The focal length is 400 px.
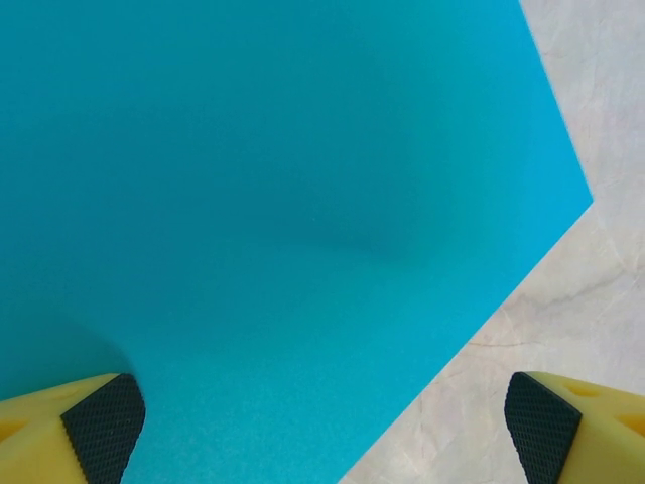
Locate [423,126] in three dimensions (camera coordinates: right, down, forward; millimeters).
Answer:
(30, -33, 111)

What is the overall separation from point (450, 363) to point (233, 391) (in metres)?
0.073

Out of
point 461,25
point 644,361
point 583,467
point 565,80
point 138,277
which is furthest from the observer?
point 644,361

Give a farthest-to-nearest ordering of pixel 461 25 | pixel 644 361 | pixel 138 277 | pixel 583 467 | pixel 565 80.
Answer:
1. pixel 644 361
2. pixel 565 80
3. pixel 461 25
4. pixel 138 277
5. pixel 583 467

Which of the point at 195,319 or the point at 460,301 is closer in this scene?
the point at 195,319

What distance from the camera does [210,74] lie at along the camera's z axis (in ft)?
0.283

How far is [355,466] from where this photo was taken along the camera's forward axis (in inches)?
4.83

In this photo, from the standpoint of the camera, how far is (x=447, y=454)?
13.9 centimetres

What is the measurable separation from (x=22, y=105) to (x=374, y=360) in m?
0.105

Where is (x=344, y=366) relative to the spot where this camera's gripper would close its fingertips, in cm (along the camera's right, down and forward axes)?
(0.7, 0.0, 2.2)

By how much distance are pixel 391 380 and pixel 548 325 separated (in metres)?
0.071

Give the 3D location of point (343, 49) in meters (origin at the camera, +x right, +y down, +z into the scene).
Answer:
(0.007, -0.048, 0.098)

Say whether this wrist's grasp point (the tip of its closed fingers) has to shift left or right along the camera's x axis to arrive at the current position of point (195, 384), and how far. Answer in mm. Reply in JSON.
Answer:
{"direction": "left", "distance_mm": 31}

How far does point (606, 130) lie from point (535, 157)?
38 millimetres

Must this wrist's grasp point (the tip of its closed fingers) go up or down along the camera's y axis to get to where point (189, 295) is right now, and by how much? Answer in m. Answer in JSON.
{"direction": "up", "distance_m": 0.023}

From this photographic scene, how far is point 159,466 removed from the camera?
9.7 centimetres

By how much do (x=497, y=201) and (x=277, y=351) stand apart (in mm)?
84

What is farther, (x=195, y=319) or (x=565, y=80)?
(x=565, y=80)

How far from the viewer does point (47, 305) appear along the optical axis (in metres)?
0.081

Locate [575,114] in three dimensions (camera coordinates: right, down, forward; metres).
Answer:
(0.090, -0.045, 0.136)

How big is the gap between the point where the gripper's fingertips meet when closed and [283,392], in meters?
0.019

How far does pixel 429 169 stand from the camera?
0.115 m

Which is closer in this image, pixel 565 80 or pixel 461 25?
pixel 461 25

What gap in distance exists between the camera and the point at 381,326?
0.385ft

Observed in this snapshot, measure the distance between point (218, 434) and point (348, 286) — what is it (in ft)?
0.169

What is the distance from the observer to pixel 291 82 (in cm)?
9.4

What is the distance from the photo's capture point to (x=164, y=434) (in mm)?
96
